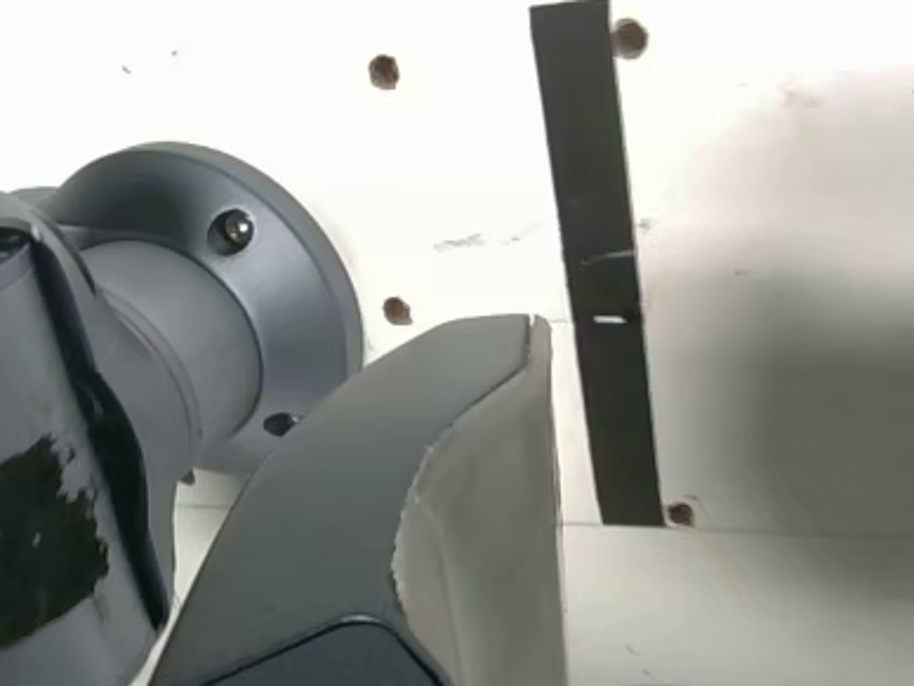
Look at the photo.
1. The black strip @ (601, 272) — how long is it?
Lengthwise, the black strip @ (601, 272) comes in at around 149 mm.
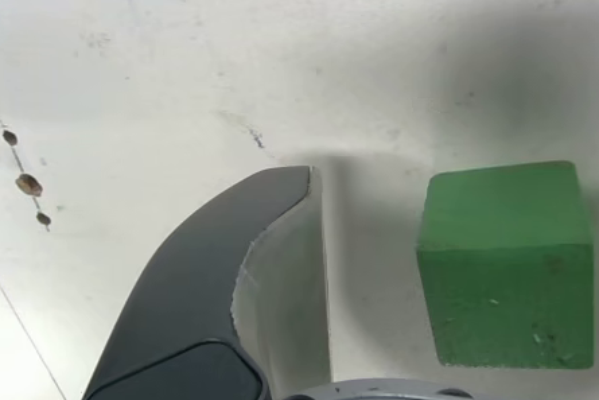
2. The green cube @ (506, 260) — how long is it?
Lengthwise, the green cube @ (506, 260) comes in at around 55 mm.
